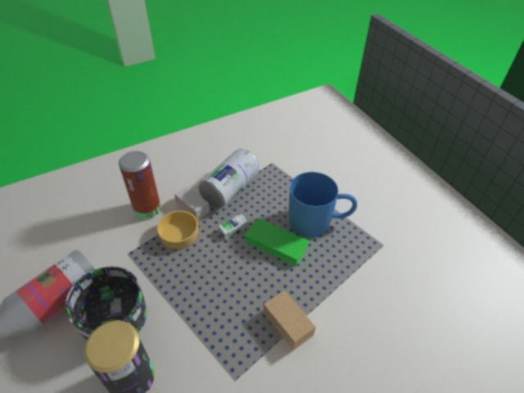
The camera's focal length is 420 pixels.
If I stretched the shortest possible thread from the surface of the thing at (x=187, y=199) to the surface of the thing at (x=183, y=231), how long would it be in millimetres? 8 mm
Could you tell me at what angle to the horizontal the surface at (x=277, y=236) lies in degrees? 0 deg
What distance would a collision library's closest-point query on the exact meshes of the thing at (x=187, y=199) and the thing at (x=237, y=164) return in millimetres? 7 mm
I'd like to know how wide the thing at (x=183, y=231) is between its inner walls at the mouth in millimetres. 69 mm
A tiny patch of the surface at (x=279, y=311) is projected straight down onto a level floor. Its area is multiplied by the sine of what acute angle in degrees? 90 deg
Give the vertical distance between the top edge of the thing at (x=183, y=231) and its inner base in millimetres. 23 mm
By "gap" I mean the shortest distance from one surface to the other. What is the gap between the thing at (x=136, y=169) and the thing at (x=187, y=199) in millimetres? 29 mm
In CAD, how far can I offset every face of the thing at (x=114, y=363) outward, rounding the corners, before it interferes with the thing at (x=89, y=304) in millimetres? 20 mm
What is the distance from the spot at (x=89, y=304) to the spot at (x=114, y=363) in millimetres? 209 mm
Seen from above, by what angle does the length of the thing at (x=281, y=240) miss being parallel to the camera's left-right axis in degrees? 30 deg
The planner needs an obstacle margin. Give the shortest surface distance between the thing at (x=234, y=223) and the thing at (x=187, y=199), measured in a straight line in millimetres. 48 mm
